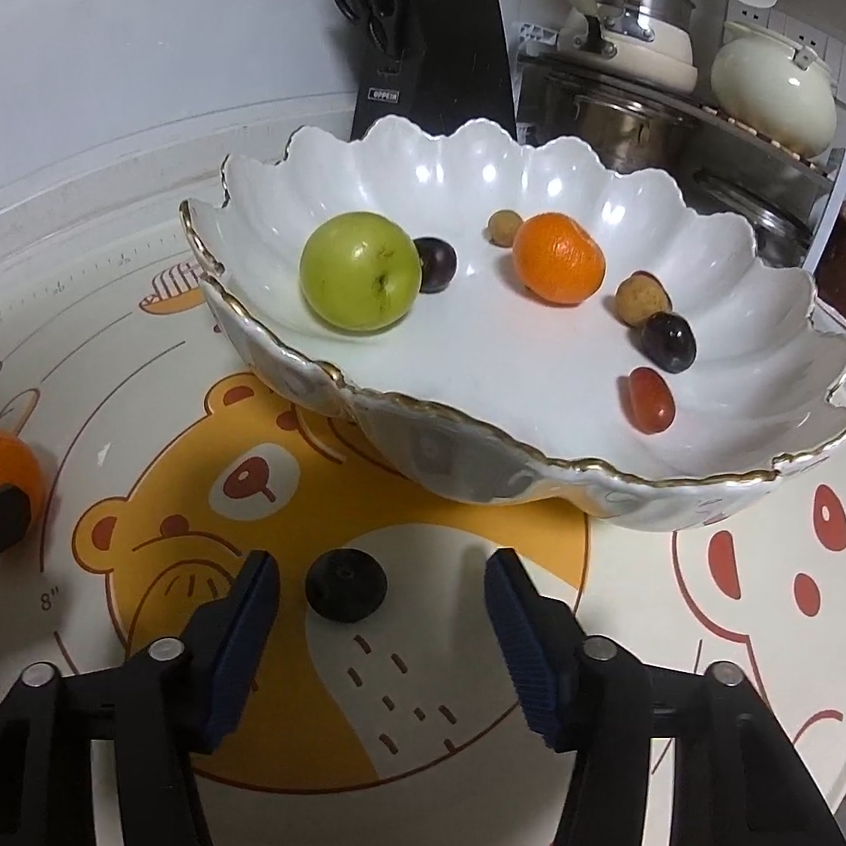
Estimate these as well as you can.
### With only the camera's flash as light, would the dark grape at pixel [439, 258] receive more flash light than the dark fruit at pixel [346, 583]?
no

### A caption banner slides in from one edge of the photo. From which edge, bottom or top, must it come to cover the dark fruit at pixel [346, 583] before the dark grape at pixel [439, 258]?
bottom

### Suppose a cable pulls the dark grape at pixel [439, 258] and the dark fruit at pixel [346, 583] toward the lens at the same speed. Does the dark grape at pixel [439, 258] arrive first?
no

### If you spun the picture half a turn, which of the dark fruit at pixel [346, 583] or the dark grape at pixel [439, 258] would sit higher in the frame?
the dark fruit

